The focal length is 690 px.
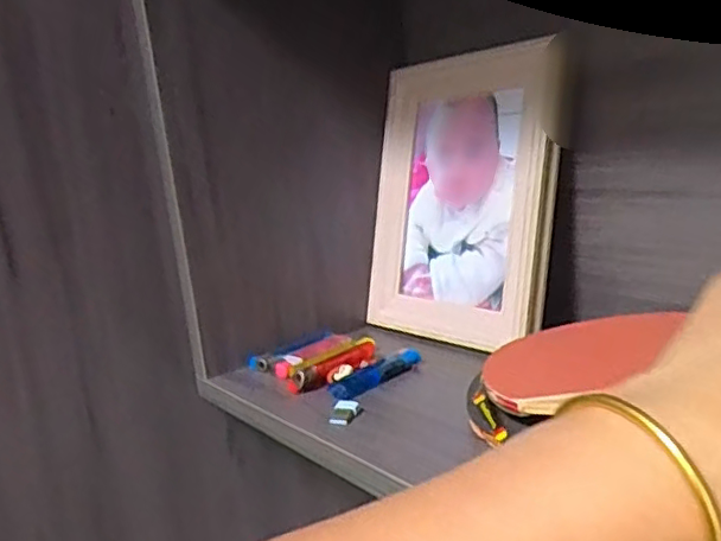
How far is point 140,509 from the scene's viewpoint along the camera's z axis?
0.548 m

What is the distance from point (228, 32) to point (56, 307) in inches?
9.37

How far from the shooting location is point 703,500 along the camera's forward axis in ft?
0.589

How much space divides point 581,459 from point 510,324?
0.318 m

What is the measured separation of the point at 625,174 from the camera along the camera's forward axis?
1.614 feet

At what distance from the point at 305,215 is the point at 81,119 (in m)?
0.190

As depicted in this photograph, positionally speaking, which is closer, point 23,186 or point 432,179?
point 23,186

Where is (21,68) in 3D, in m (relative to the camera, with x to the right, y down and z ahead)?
(-0.232, -0.139, 0.466)

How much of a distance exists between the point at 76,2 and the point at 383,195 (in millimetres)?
293

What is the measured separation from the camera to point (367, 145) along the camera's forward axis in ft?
2.036

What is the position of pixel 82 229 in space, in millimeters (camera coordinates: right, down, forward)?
(-198, -29, 486)

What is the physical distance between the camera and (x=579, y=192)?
20.57 inches

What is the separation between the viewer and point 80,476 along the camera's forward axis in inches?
20.24

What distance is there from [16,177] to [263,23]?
21.4 cm

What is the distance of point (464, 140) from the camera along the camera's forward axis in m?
0.564

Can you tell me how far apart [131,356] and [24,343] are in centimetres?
7.8

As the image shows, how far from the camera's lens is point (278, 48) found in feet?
1.774

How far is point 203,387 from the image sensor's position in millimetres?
555

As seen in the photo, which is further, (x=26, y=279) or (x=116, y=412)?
(x=116, y=412)

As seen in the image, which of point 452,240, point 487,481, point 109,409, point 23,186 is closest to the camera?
point 487,481

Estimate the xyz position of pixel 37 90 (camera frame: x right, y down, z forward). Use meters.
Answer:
(-0.224, -0.124, 0.471)

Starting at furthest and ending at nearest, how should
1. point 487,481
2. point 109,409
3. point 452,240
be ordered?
point 452,240 > point 109,409 > point 487,481
